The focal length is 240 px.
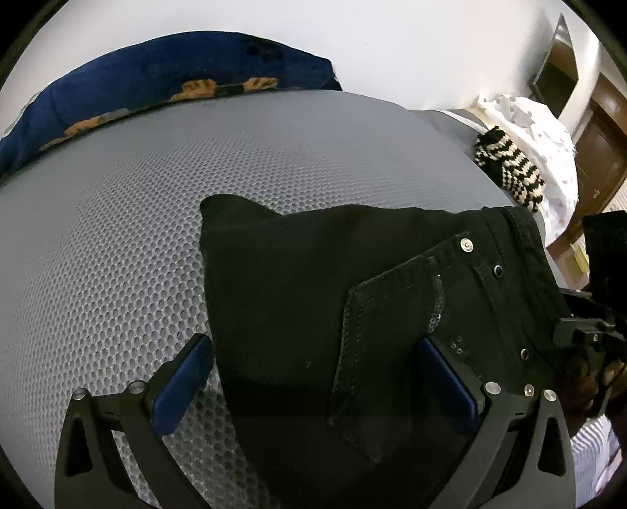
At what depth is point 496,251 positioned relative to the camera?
129mm

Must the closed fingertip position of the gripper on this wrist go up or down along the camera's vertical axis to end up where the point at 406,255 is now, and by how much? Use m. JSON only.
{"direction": "up", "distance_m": 0.038}

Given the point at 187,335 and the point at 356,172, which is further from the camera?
the point at 356,172

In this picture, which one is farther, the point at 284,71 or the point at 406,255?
the point at 284,71

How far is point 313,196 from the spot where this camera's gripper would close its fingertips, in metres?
0.10

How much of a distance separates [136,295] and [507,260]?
241 mm

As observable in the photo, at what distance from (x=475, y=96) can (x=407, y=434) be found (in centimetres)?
102.6

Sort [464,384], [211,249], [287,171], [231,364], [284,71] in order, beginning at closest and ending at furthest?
1. [464,384]
2. [231,364]
3. [211,249]
4. [287,171]
5. [284,71]

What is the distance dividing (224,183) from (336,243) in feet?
0.39

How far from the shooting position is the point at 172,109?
0.793ft

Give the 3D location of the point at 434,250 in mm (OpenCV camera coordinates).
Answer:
(66, -7, 122)

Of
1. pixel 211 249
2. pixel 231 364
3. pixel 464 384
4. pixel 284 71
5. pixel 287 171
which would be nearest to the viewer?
pixel 464 384

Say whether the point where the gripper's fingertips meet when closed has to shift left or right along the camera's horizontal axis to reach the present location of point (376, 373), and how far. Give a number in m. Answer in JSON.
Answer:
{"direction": "right", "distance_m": 0.027}

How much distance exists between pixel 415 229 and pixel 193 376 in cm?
13.3

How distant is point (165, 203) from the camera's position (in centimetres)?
15.2

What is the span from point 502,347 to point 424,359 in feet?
0.22

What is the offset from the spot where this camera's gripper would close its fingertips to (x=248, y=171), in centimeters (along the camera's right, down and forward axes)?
(-5.7, -11.3, 5.9)

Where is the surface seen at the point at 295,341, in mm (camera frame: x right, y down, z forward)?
(-8, 32, 93)

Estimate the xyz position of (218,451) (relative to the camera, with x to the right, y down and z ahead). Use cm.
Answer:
(-4.5, 8.7, 7.8)

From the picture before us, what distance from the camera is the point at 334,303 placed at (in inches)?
3.99

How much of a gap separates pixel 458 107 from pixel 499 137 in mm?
233

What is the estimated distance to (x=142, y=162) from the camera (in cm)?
17.2

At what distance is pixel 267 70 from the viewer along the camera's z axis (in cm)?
28.0

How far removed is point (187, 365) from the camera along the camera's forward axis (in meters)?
0.08

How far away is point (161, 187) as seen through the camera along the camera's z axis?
0.523 ft

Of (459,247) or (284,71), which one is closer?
(459,247)

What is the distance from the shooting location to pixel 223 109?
0.26 m
